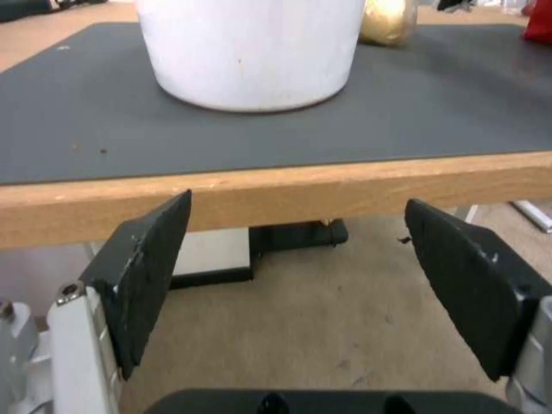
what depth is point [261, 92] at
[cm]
21.1 cm from the camera.
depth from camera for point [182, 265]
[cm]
109.1 cm or so.
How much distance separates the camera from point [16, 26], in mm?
I'd estimate 431 mm.
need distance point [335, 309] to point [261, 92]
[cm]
Estimated: 91.7 cm.
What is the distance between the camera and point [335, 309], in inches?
40.6 in, roughly.
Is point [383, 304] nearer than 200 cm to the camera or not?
yep
